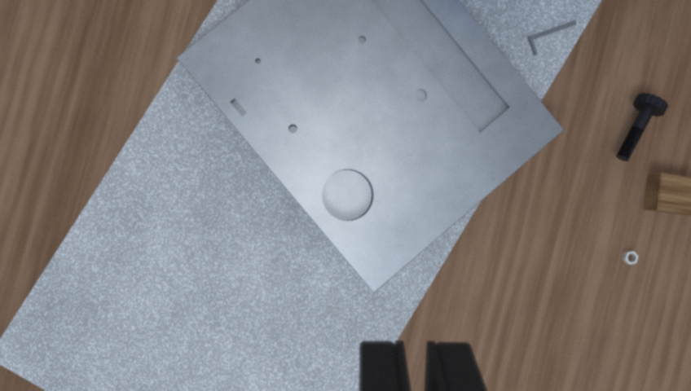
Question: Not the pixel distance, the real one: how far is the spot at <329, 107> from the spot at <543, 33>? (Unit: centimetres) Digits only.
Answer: 18

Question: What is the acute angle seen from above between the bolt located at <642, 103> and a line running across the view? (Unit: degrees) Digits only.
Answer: 61

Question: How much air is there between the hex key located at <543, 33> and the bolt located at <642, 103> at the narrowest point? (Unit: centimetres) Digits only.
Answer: 7

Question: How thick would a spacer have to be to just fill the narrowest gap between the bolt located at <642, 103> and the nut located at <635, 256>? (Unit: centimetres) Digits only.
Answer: 7

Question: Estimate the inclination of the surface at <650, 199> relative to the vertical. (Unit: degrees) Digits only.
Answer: 0

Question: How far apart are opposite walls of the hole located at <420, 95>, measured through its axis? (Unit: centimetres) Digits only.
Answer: 1

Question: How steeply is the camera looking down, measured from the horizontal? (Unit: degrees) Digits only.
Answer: 86

